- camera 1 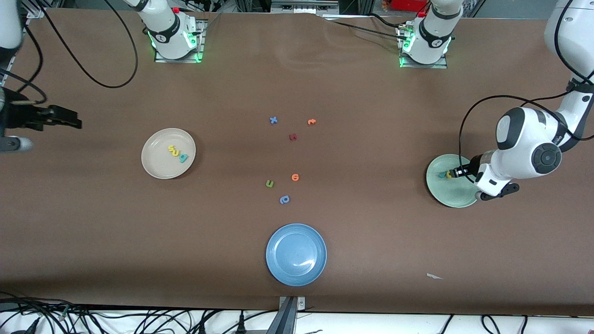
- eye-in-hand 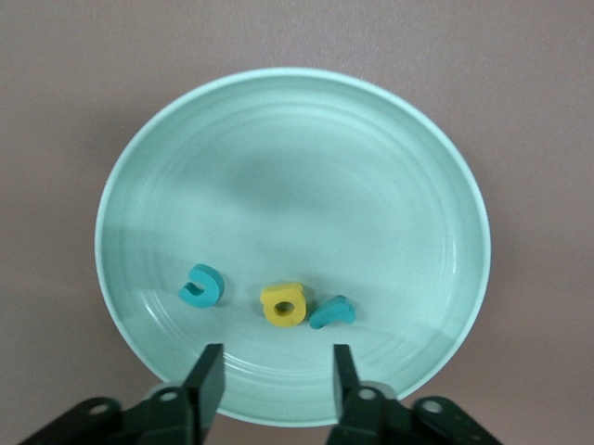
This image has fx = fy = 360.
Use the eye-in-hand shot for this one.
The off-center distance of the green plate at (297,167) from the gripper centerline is 0.009 meters right.
